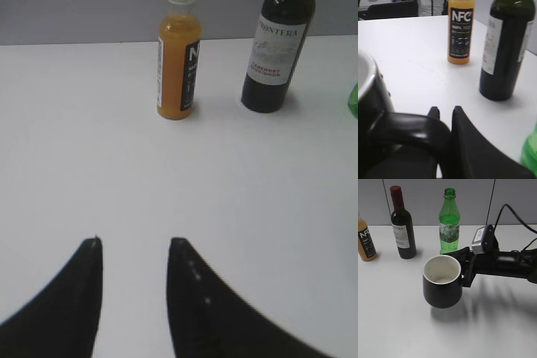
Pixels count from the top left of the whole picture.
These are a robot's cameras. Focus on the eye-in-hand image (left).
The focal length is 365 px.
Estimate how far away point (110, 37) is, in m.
0.65
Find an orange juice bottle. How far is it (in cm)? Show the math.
Pixel: (178, 59)
Opposite edges: (158, 58), (197, 60)
Size in the image = √((197 − 158)² + (60 − 58)²) = 39 px
Real size ≈ 4.9 cm
Depth = focal length × real size ÷ size in the image = 365 × 4.9 ÷ 39 = 45.9 cm
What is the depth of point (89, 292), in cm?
9.1
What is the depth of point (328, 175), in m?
0.43
